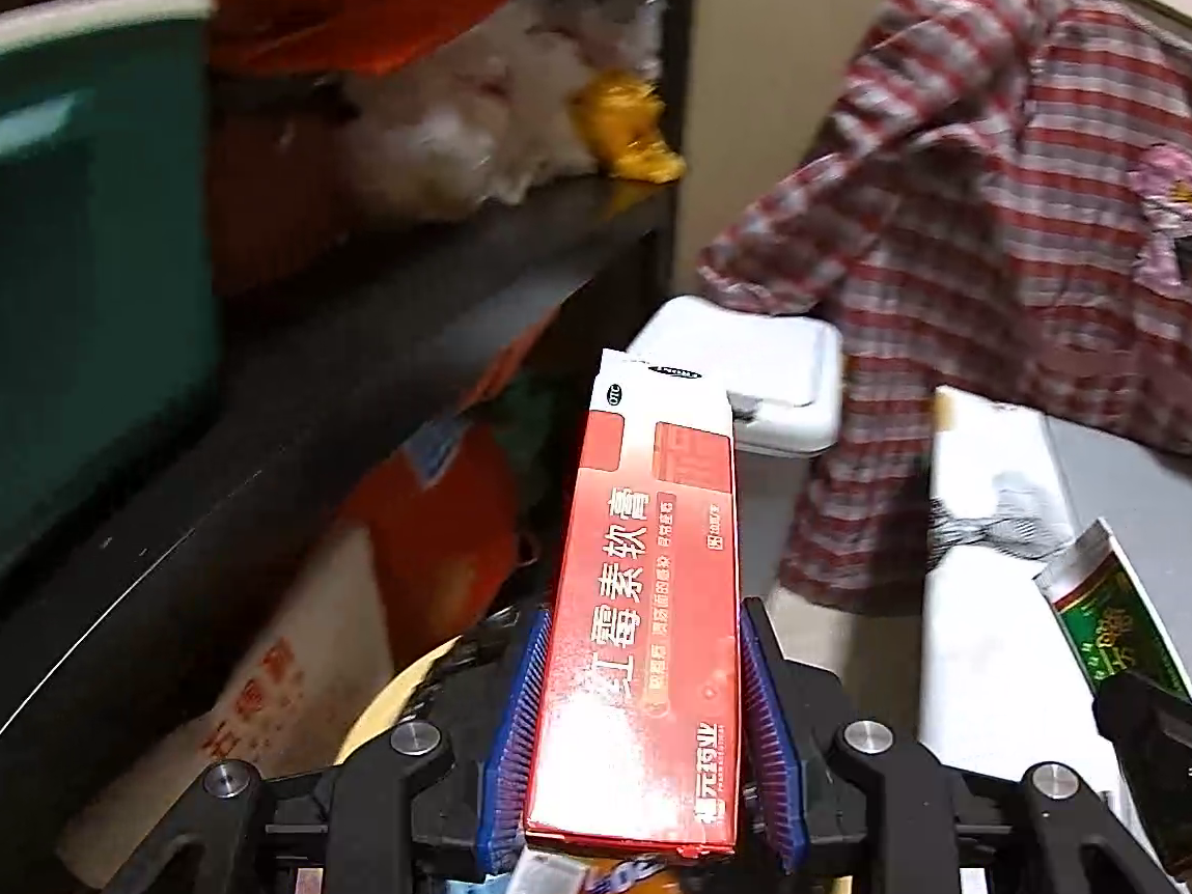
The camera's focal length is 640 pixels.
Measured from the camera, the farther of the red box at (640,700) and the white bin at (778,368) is the white bin.
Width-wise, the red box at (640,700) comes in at 33 mm.
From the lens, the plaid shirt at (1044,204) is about 516 mm away.
